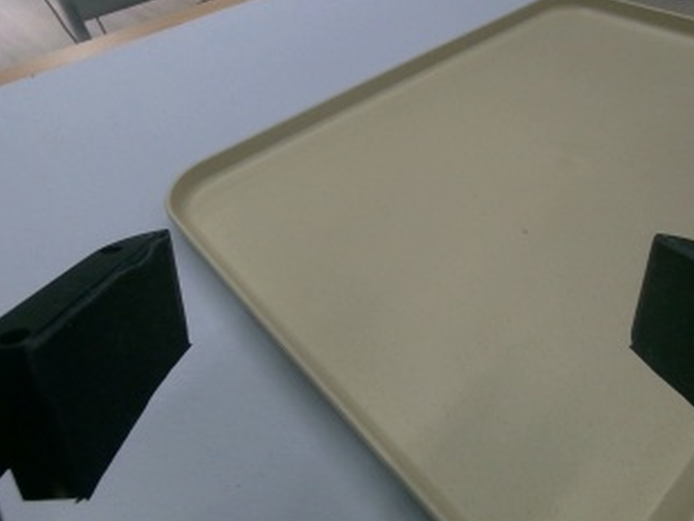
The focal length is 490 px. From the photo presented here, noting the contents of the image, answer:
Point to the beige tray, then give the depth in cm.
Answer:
[506,275], 21.5 cm

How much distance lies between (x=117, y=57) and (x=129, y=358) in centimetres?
42.0

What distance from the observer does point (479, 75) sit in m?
0.332

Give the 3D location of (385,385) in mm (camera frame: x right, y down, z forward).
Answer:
(15, 47, 184)

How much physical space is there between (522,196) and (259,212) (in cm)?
13.7

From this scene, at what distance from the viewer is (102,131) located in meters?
0.338

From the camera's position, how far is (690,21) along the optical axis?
1.115 ft

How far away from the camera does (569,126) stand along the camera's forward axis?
0.284m

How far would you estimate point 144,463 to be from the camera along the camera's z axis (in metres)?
0.176

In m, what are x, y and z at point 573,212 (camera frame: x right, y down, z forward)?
(0.113, -0.024, 0.236)

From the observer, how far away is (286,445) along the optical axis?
175mm

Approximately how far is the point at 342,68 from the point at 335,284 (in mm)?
212

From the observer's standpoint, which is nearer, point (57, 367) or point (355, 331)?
point (57, 367)

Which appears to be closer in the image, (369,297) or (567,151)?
(369,297)

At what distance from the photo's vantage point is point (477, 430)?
0.551 feet

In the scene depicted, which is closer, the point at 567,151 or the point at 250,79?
the point at 567,151

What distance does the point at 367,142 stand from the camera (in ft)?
0.957
